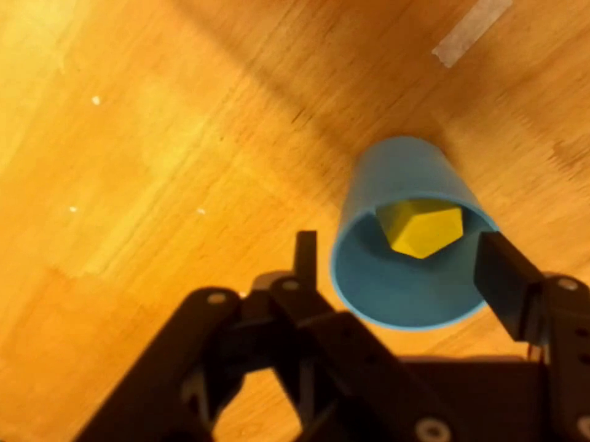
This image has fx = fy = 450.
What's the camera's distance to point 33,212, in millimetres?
318 millimetres.
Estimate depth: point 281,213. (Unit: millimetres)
289 millimetres.
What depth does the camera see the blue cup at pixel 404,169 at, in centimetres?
19.4 centimetres.
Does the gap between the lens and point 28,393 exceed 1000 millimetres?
No.
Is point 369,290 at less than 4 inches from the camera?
No.
